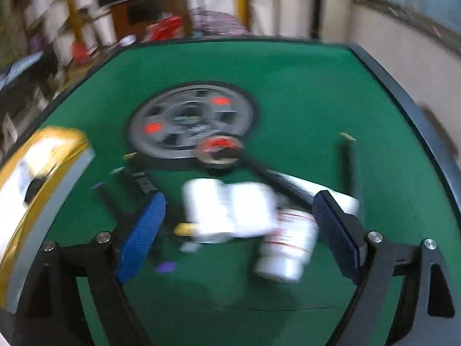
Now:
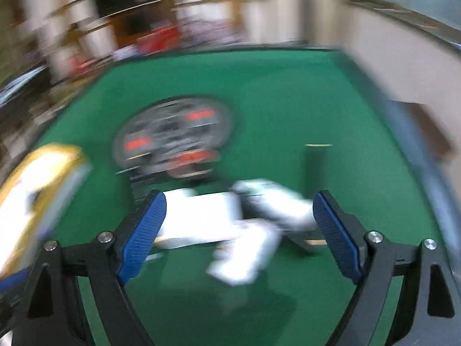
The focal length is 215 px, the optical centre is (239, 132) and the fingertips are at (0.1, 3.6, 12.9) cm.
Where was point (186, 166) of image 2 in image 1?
[210, 153]
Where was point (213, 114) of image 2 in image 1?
[233, 102]
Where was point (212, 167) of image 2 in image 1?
[237, 155]
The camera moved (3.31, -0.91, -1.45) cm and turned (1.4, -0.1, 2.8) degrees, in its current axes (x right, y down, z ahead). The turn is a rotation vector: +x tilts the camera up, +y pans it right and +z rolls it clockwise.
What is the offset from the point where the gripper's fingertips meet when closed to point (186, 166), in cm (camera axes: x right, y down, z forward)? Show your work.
Match in image 1: (210, 153)
Lens distortion: small
With the camera's turn undone = (210, 153) rotated by (-1.4, 0.1, -2.8) degrees = (211, 160)
Parallax in x = 211 - 186 = 25 px
Pixels from centre = 211 - 239 = -28 px
Depth = (focal length × move right - pixels from centre × move ahead) / parallax = (215 × 3.31 - (-28) × (-1.45)) / 25 = (711.65 - 40.6) / 25 = 671.05 / 25 = 26.8 cm
Right of the camera ≈ -6.8 cm
Down from the camera ≈ 4.3 cm
From the fingertips = (right, down, depth) - fingertips = (-6.8, 4.3, 26.8) - (0.1, 3.6, 12.9) = (-6.9, 0.7, 13.9) cm
If I closed now, would that point be between the fingertips? no
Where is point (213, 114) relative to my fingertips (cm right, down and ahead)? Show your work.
Match in image 1: (233, 102)
Lens distortion: small
With the camera's turn undone = (233, 102) rotated by (-1.4, 0.1, -2.8) degrees = (232, 108)
Parallax in x = 232 - 213 = 19 px
Pixels from centre = 232 - 239 = -7 px
Depth = (focal length × move right - pixels from centre × move ahead) / parallax = (215 × 3.31 - (-7) × (-1.45)) / 19 = (711.65 - 10.15) / 19 = 701.5 / 19 = 36.9 cm
Right of the camera = (x - centre x) × depth / focal length = (213 - 239) × 36.9 / 215 = -4.5 cm
Down from the camera = (y - centre y) × depth / focal length = (114 - 132) × 36.9 / 215 = -3.1 cm
From the fingertips = (right, down, depth) - fingertips = (-4.5, -3.1, 36.9) - (0.1, 3.6, 12.9) = (-4.6, -6.7, 24.0) cm
If I closed now, would that point be between the fingertips? no
